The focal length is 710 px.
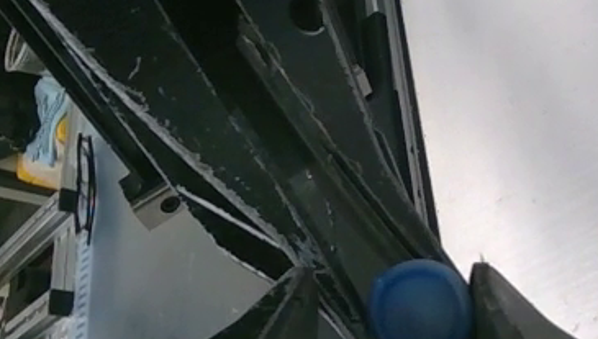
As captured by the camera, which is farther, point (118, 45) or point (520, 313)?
point (118, 45)

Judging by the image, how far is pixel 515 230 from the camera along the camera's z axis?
1.149ft

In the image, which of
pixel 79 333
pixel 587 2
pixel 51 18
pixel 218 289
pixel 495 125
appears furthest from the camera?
pixel 79 333

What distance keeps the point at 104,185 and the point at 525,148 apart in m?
0.57

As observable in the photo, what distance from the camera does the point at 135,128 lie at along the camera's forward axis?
18.2 centimetres

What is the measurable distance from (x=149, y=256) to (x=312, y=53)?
0.56 metres

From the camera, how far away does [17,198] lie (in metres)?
2.86

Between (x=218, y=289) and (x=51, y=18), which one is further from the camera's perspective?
(x=218, y=289)

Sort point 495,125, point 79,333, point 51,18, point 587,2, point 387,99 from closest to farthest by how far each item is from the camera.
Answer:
point 51,18, point 587,2, point 495,125, point 387,99, point 79,333

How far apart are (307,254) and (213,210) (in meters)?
0.04

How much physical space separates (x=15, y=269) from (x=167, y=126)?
3.016ft

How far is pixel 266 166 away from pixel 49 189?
2874mm

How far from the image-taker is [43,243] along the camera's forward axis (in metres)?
0.93

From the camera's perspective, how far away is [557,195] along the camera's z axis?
33.4 cm

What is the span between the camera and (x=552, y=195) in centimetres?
33.7

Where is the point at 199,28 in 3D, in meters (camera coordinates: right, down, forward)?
(-0.021, -0.031, 0.161)

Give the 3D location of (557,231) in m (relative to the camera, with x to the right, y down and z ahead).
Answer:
(0.126, 0.030, 0.329)

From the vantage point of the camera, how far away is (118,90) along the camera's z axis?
6.16 inches

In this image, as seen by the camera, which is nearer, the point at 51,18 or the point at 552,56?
the point at 51,18

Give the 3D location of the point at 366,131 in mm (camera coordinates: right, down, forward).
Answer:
(16, -8, 159)

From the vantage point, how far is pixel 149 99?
0.16 meters

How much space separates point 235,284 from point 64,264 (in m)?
0.37

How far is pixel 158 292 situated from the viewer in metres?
0.66
